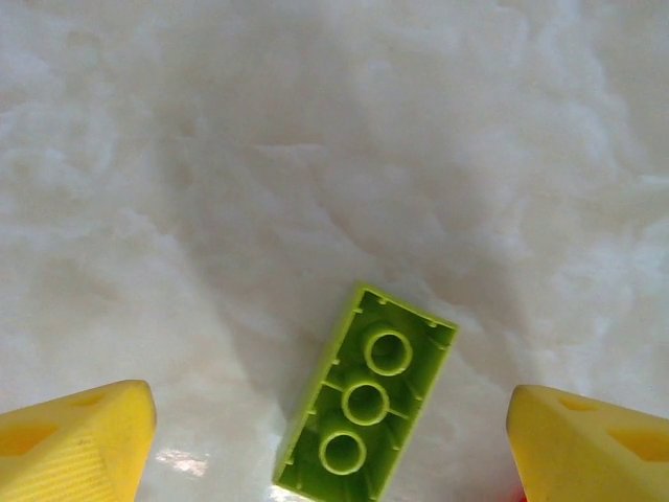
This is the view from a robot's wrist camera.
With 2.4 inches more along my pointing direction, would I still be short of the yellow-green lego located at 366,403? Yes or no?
No.

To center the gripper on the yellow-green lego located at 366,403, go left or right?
right

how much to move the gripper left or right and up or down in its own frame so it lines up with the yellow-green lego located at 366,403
Right by 0.4 inches / down by 1.1 inches.

